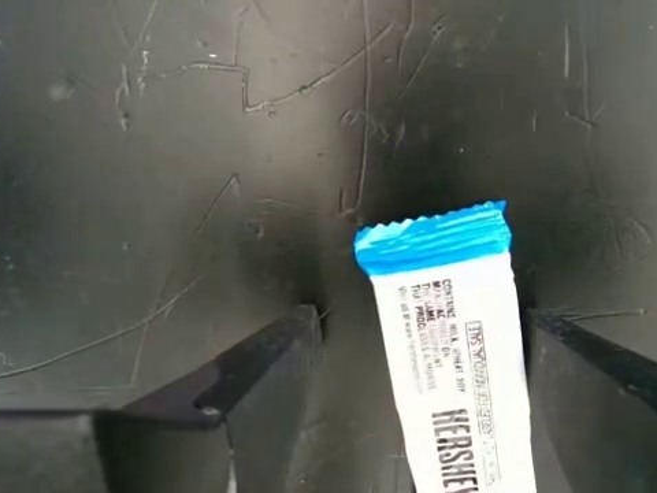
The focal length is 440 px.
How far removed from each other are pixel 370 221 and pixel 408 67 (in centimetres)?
3.1

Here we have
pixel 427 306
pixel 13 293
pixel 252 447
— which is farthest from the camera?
pixel 13 293

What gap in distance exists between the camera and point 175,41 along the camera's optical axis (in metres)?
0.09

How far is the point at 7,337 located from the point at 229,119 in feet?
0.26

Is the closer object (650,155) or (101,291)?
(650,155)

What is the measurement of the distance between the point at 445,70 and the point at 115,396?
4.29 inches

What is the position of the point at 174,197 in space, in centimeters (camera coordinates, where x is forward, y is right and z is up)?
(9.6, -3.2, 1.0)

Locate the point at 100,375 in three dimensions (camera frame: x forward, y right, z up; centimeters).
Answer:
(11.4, -5.6, -3.2)

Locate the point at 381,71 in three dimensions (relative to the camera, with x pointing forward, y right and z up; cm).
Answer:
(8.4, 1.0, 3.3)

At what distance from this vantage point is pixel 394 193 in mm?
91

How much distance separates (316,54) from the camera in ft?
0.28

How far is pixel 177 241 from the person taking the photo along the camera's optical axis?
0.10 m

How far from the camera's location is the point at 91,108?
92 mm

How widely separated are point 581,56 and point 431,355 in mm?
65

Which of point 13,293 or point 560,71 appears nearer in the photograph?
point 560,71

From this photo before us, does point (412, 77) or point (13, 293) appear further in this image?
point (13, 293)

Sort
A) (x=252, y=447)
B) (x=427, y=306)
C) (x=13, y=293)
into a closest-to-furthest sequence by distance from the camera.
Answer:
(x=252, y=447) → (x=427, y=306) → (x=13, y=293)

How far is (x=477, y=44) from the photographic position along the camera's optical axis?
3.17 inches

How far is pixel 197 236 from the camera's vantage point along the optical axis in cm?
9.9

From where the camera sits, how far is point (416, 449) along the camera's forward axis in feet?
0.32

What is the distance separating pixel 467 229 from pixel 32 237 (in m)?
0.09

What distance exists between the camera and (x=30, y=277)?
0.11m

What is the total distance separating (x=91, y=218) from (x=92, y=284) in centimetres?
1.6
